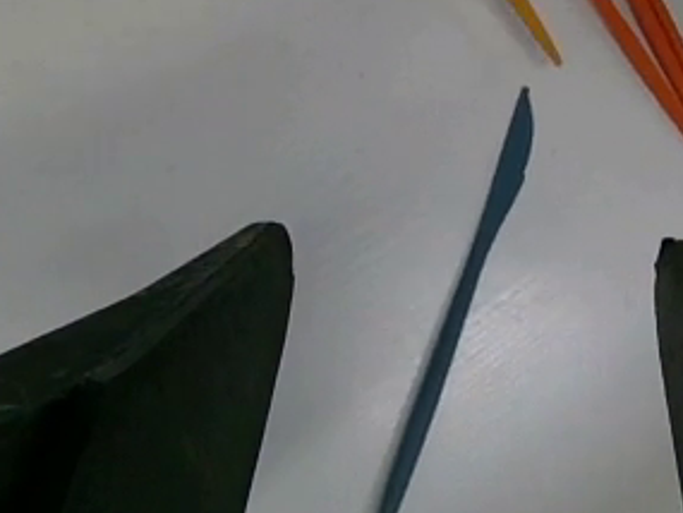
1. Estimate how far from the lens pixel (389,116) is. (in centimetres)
Maybe 36 cm.
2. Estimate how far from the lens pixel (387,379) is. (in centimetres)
That's 36 cm.
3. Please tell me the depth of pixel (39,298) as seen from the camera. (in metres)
Maybe 0.31 m.
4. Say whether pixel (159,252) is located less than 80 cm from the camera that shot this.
Yes
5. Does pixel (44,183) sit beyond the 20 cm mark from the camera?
Yes
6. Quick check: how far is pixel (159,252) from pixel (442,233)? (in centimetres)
approx 11 cm
